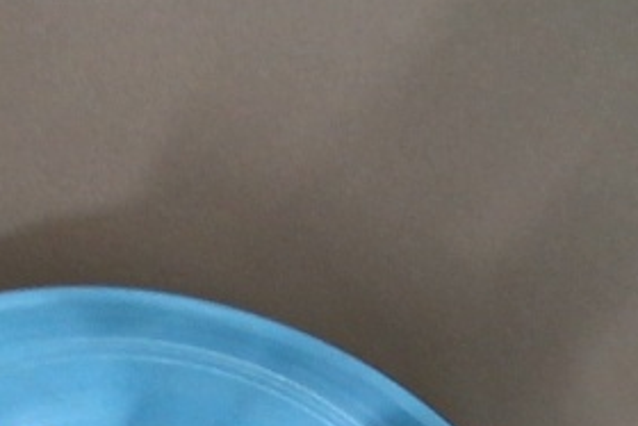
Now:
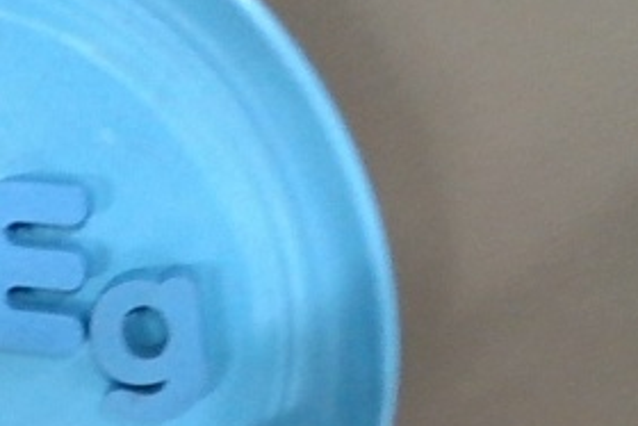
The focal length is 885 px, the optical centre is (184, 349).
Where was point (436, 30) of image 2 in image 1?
[461, 235]
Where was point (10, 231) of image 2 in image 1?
out of view
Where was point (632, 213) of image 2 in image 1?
out of view
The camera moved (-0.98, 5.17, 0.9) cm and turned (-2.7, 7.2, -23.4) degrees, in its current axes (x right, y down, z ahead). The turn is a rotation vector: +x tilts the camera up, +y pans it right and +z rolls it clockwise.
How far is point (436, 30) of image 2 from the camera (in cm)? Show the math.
Match in image 1: (461, 235)
Lens distortion: small
Without the rotation = (461, 235) rotated by (2.7, -7.2, 23.4) degrees = (376, 292)
Shift in y = 292 - 30 = 262 px
Pixels from centre = 292 - 349 = -57 px
Depth = (focal length · move down - pixels from centre · move ahead) / shift = (885 · 5.17 - (-57) · 0.9) / 262 = (4575.45 - (-51.3)) / 262 = 4626.75 / 262 = 17.7 cm
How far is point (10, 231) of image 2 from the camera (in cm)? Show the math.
Match in image 1: out of view, so can't triangulate
Depth by eye ≈ 18.9 cm
